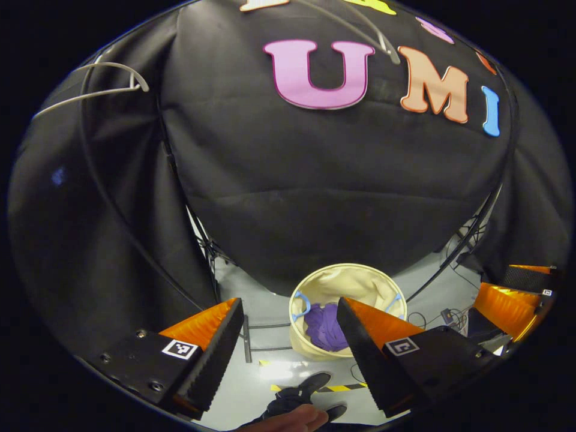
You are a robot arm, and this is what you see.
[request] Given 30 centimeters, is the surface at column 267, row 171 nearer the camera than that? Yes or no?
[reply] no
[request] Locate a pale floor with one point.
[reply] column 264, row 312
